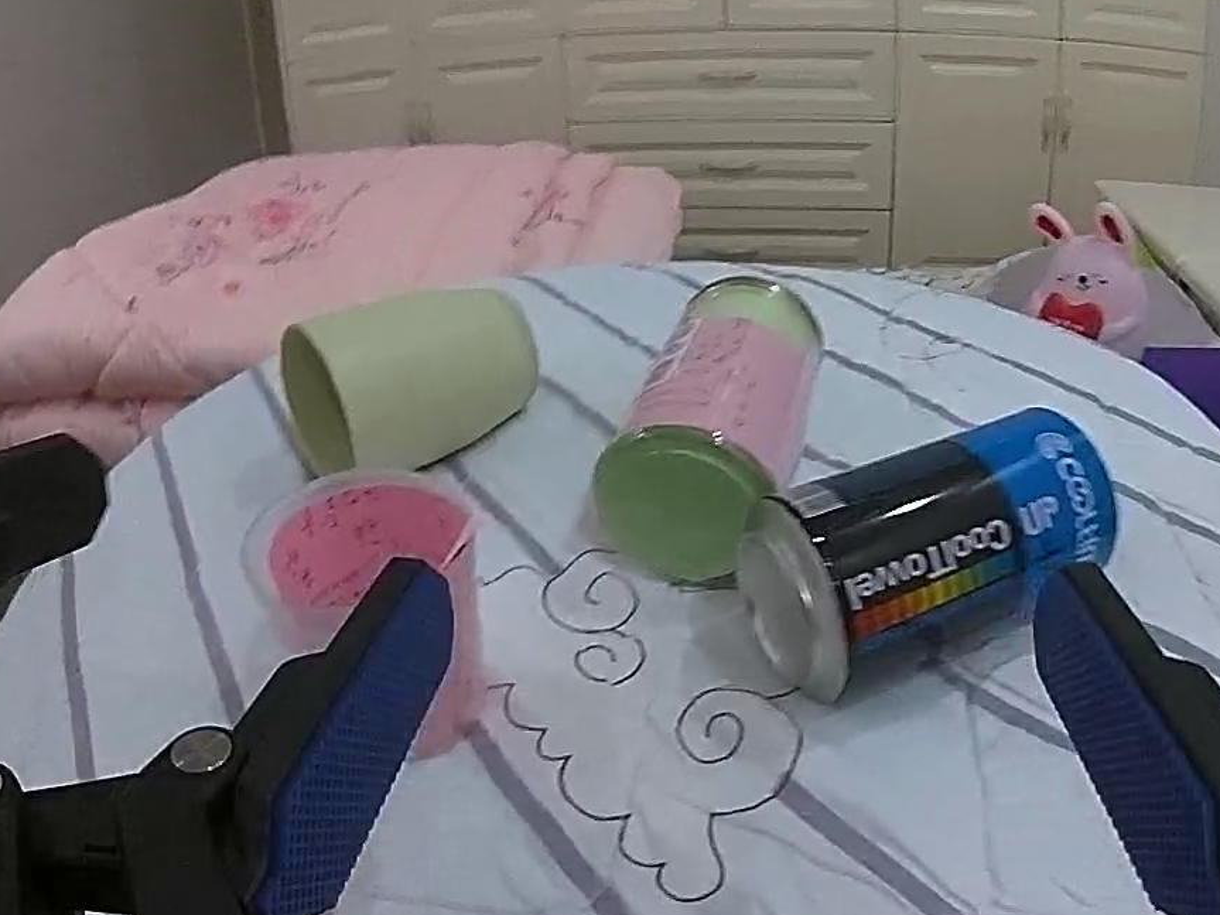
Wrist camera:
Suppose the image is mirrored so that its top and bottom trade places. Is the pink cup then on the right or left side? Left
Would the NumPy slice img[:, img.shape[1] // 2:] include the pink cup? No
